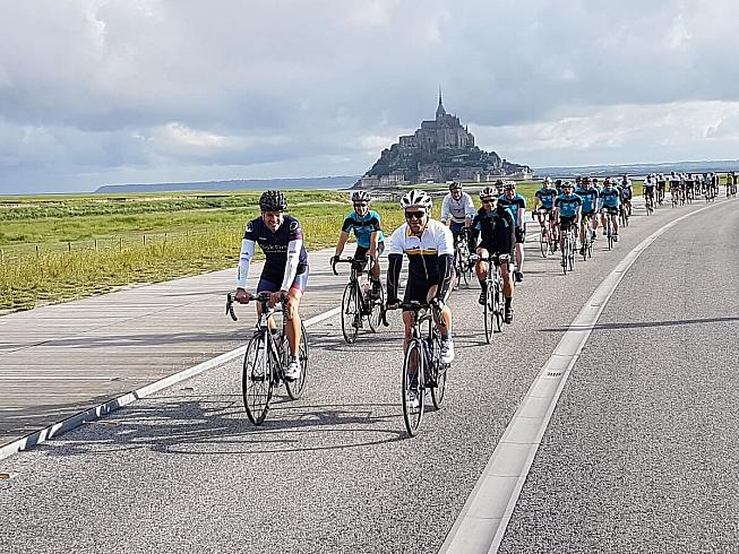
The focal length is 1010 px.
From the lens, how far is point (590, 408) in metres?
8.23

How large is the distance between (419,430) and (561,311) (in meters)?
7.53

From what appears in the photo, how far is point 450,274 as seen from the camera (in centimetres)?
822

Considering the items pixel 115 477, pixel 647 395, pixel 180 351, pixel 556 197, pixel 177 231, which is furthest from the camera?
pixel 177 231

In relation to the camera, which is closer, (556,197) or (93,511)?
(93,511)

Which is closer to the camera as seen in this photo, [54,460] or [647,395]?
[54,460]

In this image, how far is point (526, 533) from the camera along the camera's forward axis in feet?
17.4

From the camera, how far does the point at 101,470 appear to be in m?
6.75

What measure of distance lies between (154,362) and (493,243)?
15.6ft

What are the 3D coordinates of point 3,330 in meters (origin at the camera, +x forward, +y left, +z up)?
(14.14, 5.11, -0.75)

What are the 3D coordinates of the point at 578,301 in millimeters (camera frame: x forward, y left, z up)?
(15975, -3307, -384)

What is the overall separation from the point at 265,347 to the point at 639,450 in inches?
118

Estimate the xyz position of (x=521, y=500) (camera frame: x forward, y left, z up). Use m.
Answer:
(5.85, -0.88, -1.29)

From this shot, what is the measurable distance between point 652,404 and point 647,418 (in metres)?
0.54

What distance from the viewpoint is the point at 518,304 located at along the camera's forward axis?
1582 centimetres

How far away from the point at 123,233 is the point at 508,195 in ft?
139

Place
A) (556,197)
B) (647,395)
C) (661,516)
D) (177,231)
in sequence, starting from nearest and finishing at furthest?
(661,516)
(647,395)
(556,197)
(177,231)

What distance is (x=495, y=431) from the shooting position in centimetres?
756

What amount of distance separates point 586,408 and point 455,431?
1.28m

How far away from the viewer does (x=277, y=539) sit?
5.29 metres

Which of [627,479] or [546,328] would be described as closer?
[627,479]

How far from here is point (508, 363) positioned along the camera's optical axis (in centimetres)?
1053

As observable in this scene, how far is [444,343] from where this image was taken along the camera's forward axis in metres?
8.57
